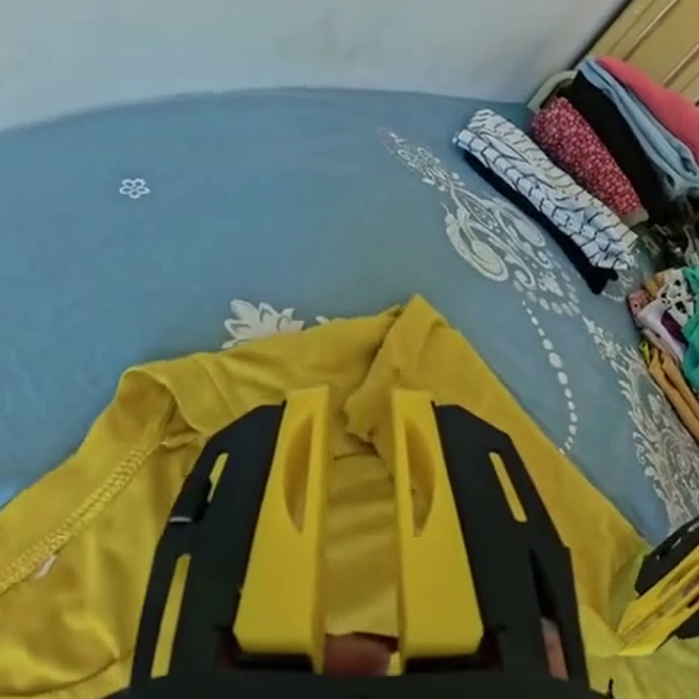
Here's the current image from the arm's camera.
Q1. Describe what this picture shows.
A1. A black and yellow gripper reaches over a yellow garment spread on a blue patterned sheet, with folded clothes stacked off to the right.

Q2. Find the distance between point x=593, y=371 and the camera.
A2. 48 centimetres.

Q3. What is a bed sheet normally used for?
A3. Covering a mattress

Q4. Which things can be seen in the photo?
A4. A yellow garment, a blue sheet with white designs, piles of folded clothes, a pale wall and black and yellow grippers.

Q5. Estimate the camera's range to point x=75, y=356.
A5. 22 centimetres.

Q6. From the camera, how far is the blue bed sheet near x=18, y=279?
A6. 23 centimetres.

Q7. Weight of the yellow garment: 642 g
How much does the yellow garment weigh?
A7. The yellow garment weighs 642 g.

